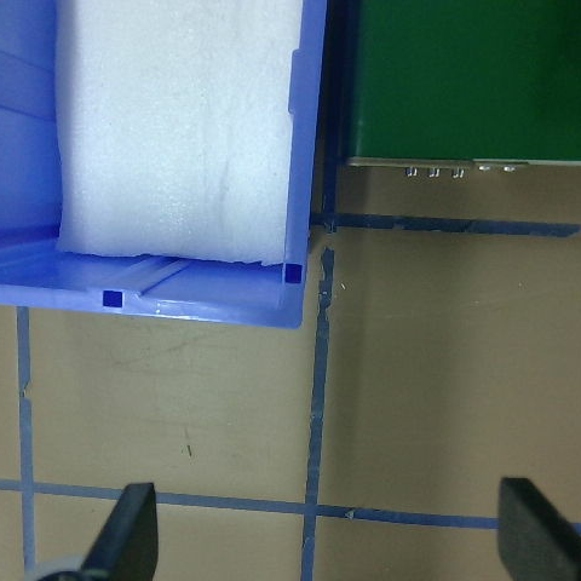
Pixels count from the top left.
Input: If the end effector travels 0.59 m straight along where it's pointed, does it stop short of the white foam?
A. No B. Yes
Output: A
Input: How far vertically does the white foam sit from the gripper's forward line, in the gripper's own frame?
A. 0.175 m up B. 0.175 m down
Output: A
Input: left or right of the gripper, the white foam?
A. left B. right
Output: A
